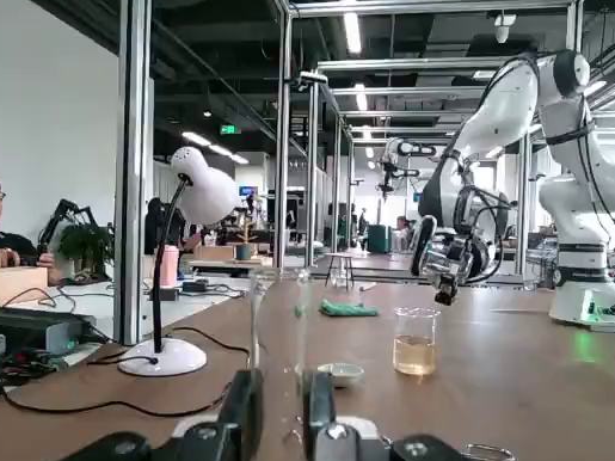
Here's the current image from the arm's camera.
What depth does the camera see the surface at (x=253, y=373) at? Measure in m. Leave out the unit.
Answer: 0.143
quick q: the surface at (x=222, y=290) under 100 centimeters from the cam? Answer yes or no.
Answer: no
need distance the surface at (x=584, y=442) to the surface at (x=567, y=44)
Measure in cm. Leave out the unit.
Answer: 173.1
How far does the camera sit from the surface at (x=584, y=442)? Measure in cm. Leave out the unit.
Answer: 50.4
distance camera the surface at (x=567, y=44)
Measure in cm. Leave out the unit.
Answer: 177.8
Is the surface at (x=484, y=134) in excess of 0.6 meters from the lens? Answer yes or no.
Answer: yes
